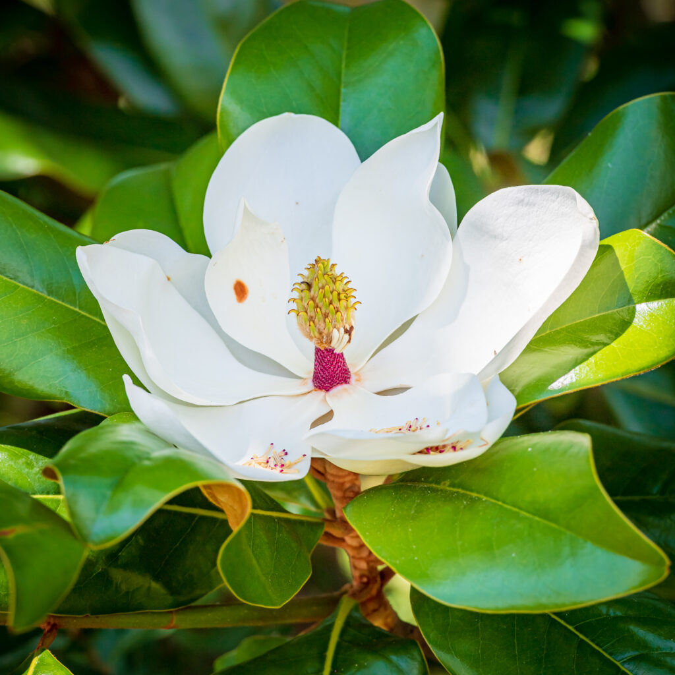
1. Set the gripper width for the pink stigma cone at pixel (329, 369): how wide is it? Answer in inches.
0.6 in
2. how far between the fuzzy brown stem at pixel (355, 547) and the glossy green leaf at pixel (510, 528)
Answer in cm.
11.3 cm
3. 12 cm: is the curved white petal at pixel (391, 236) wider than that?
No
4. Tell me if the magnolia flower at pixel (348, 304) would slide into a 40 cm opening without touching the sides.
Yes
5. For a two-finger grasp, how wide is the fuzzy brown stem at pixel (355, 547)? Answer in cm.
1.5 cm
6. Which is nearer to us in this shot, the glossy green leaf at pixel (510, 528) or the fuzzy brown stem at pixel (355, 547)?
The glossy green leaf
